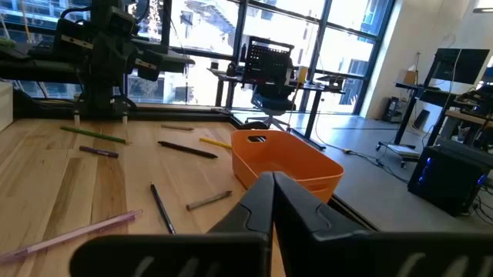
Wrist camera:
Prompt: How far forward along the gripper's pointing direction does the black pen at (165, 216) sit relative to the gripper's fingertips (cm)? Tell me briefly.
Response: About 19.0 centimetres along the axis.

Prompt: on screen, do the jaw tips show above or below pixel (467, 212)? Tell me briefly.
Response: In the photo, the jaw tips are above pixel (467, 212).

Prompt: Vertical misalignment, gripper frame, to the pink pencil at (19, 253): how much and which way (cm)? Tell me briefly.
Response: Nudge it 14.7 centimetres down.

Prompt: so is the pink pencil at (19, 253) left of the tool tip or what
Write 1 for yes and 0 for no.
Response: 1

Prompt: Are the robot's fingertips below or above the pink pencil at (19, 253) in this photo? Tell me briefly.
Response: The robot's fingertips appear above the pink pencil at (19, 253) in the photo.

